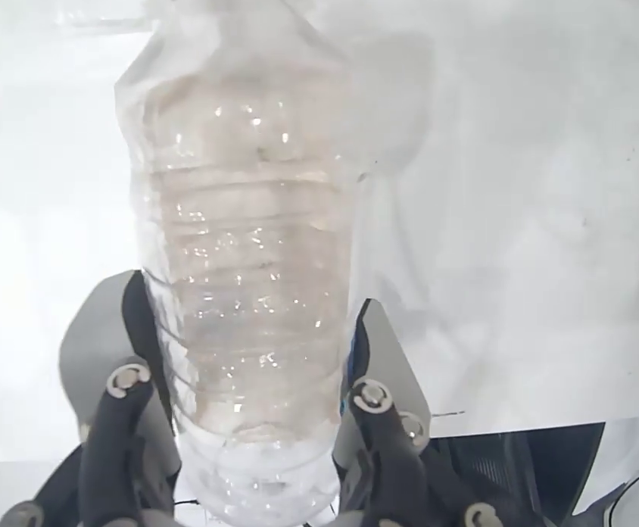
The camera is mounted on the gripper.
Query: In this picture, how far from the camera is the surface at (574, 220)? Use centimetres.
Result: 15.1 cm
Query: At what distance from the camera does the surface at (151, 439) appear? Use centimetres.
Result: 7.9 cm
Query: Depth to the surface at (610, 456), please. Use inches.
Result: 25.2 in
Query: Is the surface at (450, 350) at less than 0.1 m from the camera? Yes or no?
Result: No
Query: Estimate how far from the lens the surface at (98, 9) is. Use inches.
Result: 4.0 in
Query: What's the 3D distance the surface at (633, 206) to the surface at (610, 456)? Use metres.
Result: 0.716 m
